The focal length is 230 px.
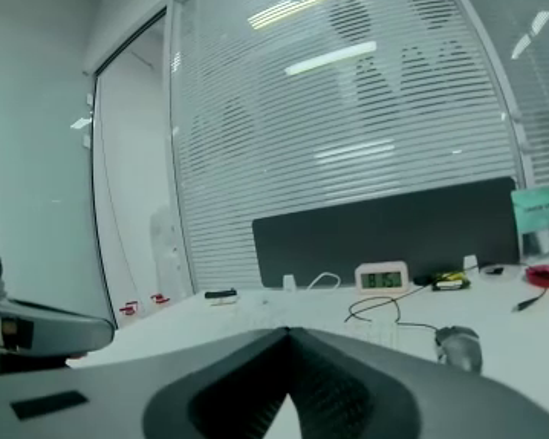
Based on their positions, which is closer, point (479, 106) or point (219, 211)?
point (479, 106)

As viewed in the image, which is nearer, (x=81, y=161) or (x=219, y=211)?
(x=219, y=211)

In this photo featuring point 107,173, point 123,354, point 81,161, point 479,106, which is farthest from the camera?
point 107,173

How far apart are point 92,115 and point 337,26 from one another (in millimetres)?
1776

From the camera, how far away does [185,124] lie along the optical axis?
0.977 metres

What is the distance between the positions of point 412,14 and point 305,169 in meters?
0.690

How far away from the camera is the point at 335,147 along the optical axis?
2.305 feet

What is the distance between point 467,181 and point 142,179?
7.951 ft

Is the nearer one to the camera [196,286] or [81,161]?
[196,286]

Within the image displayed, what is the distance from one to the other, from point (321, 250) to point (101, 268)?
5.046 ft

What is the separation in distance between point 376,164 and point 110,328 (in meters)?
0.712

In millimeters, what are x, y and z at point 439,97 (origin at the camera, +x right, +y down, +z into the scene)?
(500, -375, 553)

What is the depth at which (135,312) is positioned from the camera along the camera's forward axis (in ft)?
5.463

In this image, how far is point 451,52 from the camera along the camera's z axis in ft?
1.700

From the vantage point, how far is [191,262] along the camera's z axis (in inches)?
38.15

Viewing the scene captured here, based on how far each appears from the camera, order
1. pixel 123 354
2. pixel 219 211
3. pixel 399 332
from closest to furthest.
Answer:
pixel 399 332 → pixel 123 354 → pixel 219 211

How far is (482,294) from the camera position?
0.385m

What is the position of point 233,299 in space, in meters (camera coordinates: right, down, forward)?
(-0.141, 0.269, 0.759)

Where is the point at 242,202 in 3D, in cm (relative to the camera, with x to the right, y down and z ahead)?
(-12.0, -6.2, 85.5)

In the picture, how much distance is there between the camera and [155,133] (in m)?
2.266

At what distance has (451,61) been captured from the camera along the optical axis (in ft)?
1.715

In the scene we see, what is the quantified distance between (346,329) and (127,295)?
6.448 ft

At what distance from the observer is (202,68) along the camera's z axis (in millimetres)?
941
